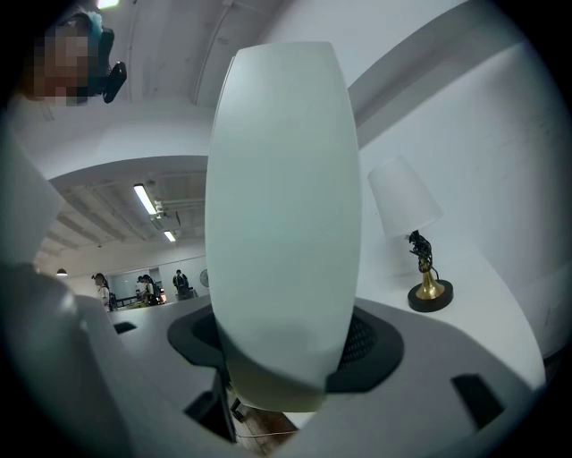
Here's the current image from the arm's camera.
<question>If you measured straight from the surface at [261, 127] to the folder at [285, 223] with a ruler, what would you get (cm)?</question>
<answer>approximately 4.6 centimeters</answer>
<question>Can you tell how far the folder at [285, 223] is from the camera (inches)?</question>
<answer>approximately 2.2 inches</answer>
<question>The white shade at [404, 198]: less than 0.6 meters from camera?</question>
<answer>yes</answer>
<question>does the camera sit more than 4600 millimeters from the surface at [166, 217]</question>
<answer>no</answer>
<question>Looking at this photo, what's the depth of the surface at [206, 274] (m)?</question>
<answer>approximately 4.543 meters</answer>
